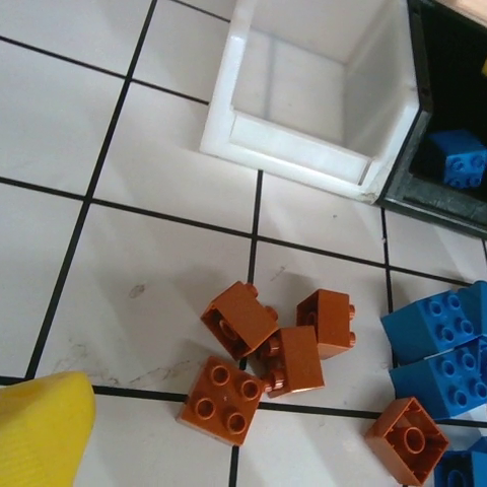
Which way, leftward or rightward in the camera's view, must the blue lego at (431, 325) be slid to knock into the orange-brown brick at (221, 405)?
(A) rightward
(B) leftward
B
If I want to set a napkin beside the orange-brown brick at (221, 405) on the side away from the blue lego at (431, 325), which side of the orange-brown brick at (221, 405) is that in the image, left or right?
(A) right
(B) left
B
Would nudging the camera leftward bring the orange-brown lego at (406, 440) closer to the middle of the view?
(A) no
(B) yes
A
